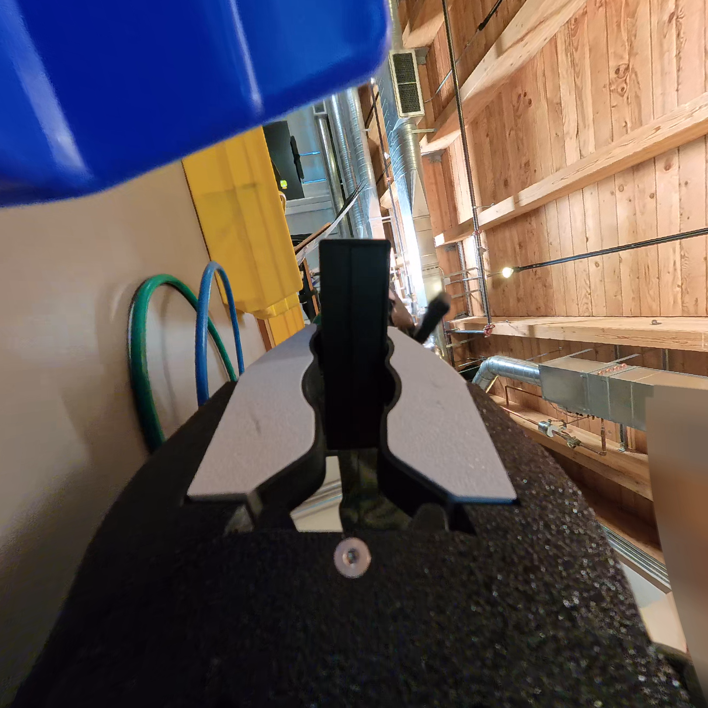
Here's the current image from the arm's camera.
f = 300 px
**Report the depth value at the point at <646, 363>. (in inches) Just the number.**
94.9

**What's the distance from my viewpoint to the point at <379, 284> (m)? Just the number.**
0.106

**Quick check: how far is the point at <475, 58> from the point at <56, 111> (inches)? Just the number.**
186.9

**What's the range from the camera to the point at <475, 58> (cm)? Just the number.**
326.2

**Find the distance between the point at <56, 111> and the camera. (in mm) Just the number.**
42

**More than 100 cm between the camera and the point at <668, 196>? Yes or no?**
yes

